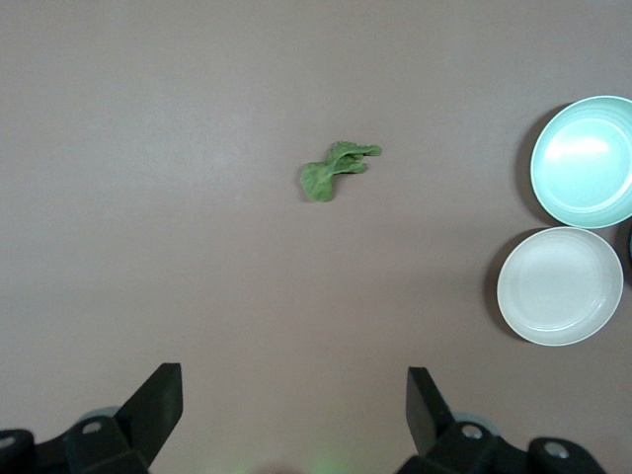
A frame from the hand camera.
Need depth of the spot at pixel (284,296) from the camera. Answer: 64.9 centimeters
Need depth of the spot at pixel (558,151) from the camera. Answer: 59.3 centimeters
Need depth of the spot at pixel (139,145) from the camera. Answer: 61.7 centimeters
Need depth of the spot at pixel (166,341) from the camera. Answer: 66.8 centimeters
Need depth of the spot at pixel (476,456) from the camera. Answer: 9.5 centimeters
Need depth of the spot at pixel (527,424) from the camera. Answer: 67.3 centimeters
